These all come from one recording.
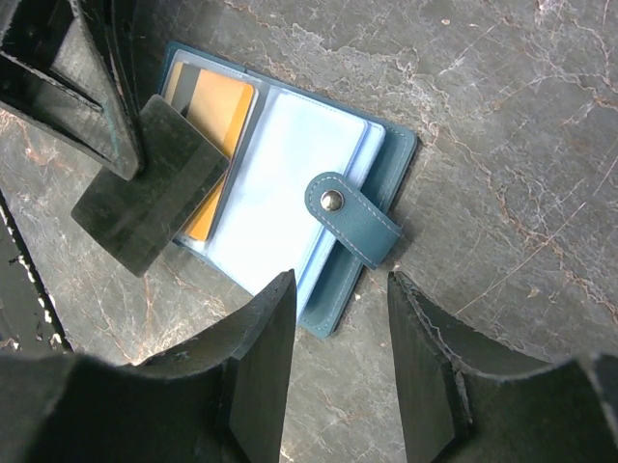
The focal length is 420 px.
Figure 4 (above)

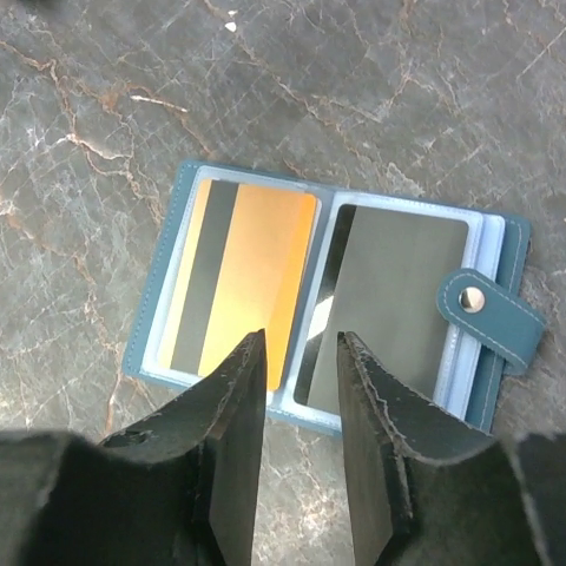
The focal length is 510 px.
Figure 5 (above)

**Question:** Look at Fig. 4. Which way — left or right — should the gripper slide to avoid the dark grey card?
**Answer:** Right.

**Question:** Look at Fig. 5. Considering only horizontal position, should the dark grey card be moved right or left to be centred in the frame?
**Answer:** Left.

